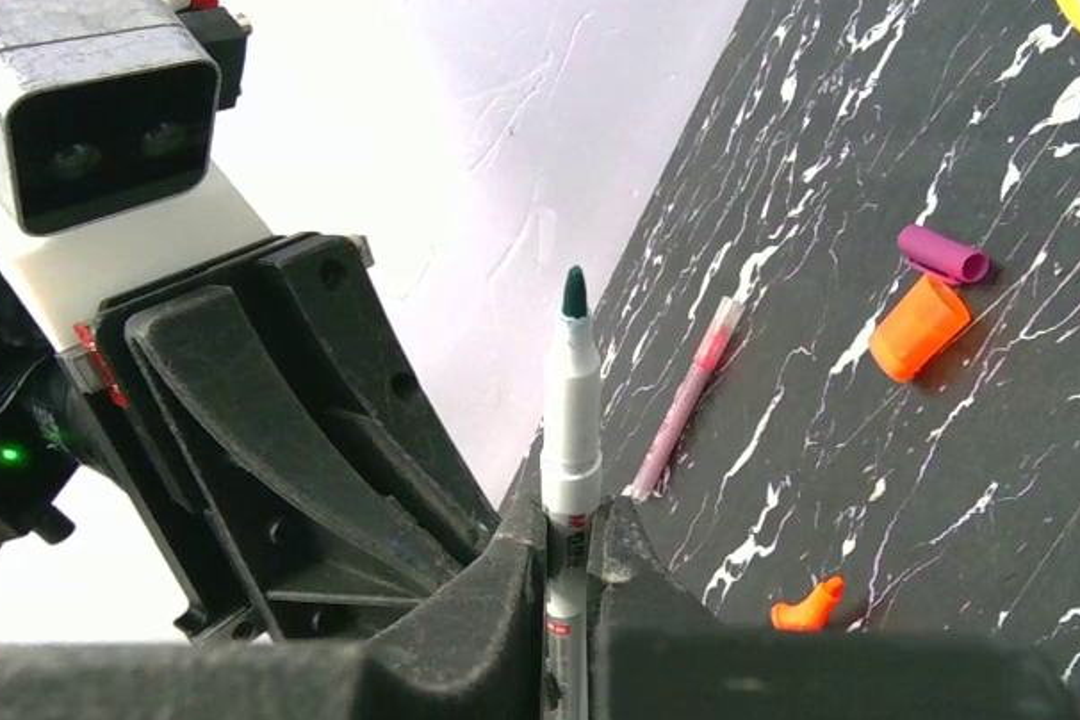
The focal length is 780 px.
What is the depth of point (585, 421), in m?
0.12
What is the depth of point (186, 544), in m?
0.19
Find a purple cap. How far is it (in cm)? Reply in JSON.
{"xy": [943, 259], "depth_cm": 26.5}
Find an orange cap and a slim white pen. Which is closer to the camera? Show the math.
Orange cap: at (927, 318), depth: about 25.7 cm
Slim white pen: at (574, 403), depth: about 11.5 cm
Depths: 11.5 < 25.7
Closer: slim white pen
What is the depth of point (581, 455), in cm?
12.1
